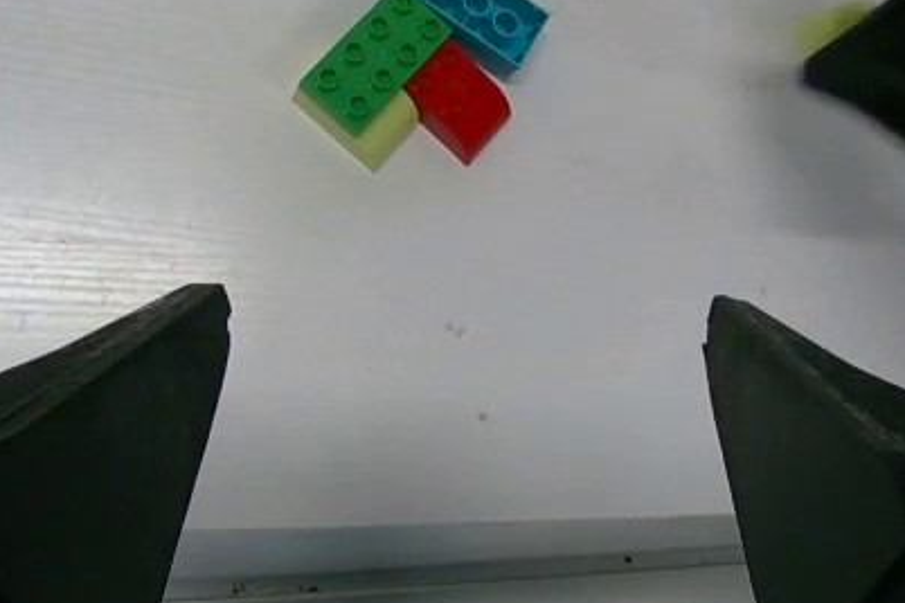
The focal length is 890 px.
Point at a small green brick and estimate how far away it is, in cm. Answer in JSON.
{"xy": [386, 48], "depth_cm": 36.8}
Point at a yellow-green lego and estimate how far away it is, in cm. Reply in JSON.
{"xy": [395, 120], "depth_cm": 37.8}
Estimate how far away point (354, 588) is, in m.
0.36
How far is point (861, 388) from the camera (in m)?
0.10
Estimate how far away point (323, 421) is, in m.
0.36
